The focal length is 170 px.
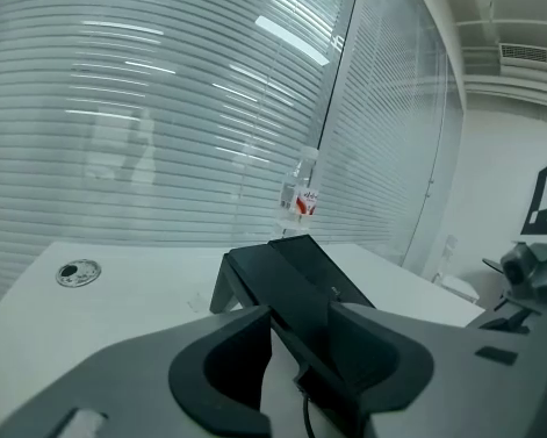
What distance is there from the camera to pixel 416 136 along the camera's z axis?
682 mm

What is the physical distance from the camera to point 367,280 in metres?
0.344

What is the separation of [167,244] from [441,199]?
209.2 centimetres

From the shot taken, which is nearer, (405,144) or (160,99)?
(160,99)

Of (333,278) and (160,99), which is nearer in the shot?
(333,278)

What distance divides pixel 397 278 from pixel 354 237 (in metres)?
0.279

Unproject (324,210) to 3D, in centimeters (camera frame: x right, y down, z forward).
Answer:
(15.4, -2.5, 51.2)

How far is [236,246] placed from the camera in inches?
16.63

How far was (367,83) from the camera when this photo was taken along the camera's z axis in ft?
1.447

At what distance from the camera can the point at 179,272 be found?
26.0 centimetres

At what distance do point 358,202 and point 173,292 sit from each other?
1.957 ft

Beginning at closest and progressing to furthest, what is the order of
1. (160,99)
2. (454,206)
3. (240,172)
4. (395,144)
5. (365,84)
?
1. (160,99)
2. (240,172)
3. (365,84)
4. (395,144)
5. (454,206)

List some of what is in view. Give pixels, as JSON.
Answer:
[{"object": "round cable grommet", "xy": [74, 272]}]

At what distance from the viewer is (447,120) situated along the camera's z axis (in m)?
0.896

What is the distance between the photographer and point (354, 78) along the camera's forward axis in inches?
16.28

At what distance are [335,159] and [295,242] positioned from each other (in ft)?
1.218

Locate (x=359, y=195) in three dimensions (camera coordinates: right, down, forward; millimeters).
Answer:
(305, -85, 576)

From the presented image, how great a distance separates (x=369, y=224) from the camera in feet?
2.211
